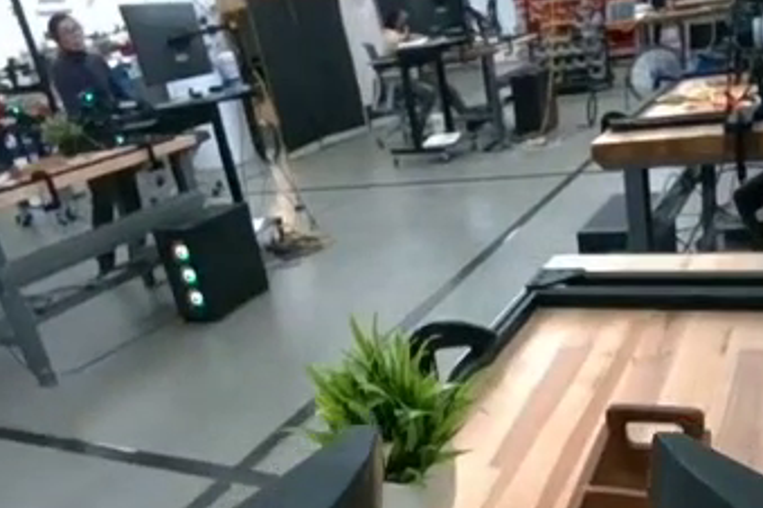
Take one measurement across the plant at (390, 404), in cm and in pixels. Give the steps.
True size ≈ 10.0 cm
Edge pixels: (322, 366), (452, 438)
Size in pixels = √((452 − 322)² + (438 − 366)²) = 149 px
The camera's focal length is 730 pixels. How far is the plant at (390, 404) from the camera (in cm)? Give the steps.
Distance from the camera = focal length × true size ÷ size in pixels = 730 × 10.0 ÷ 149 = 49.0 cm
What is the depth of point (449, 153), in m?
6.549
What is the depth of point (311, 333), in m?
3.442
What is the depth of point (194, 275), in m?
3.684
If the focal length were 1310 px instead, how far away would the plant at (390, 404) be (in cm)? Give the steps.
Distance from the camera = focal length × true size ÷ size in pixels = 1310 × 10.0 ÷ 149 = 87.9 cm
